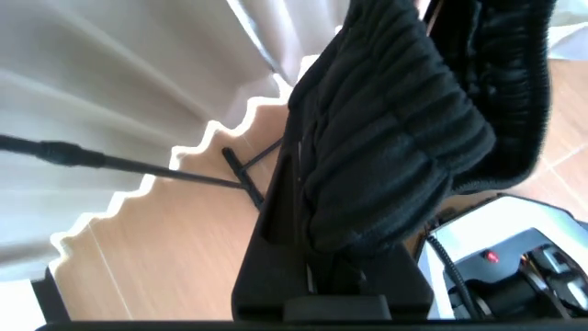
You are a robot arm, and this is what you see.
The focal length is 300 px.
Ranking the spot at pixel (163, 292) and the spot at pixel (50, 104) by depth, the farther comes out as the spot at pixel (163, 292).
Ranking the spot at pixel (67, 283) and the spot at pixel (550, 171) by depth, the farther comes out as the spot at pixel (67, 283).
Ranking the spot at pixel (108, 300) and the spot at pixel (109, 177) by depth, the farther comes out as the spot at pixel (108, 300).
